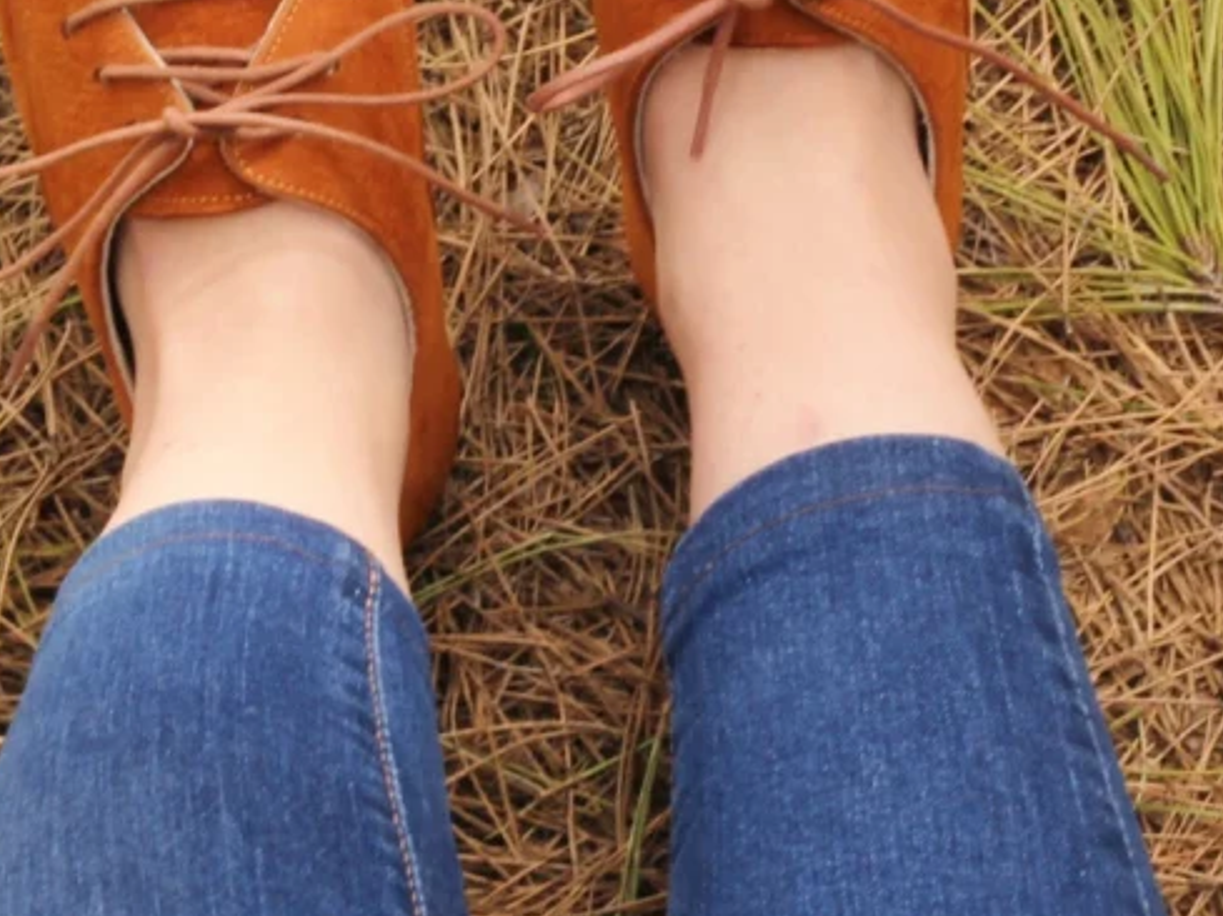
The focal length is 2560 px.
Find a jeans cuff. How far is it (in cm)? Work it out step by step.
Position in the image: (233, 539)
Endpoints: (93, 544), (398, 584)
Size in the image = sqrt((398 - 93)^2 + (584 - 544)^2) = 308 px
Actual size: about 6.0 cm
Distance = focal length * actual size / size in the image = 2560 * 6.0 / 308 = 49.9 cm
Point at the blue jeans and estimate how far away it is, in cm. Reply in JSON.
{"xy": [791, 789], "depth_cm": 47.1}
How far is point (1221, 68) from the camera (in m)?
0.627
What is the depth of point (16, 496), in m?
0.623
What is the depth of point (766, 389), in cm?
52.6
